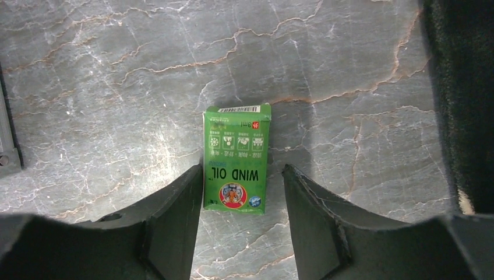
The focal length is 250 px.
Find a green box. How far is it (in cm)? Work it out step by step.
Pixel: (237, 125)
Edge pixels: (204, 158), (267, 158)
Span in the image = 267 - 204 = 63 px
Physical span ≈ 3.3 cm
Distance = focal length × physical span / span in the image = 250 × 3.3 / 63 = 13.1 cm
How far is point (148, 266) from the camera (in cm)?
6.5
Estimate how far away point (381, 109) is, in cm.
14.7
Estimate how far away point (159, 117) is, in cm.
14.9
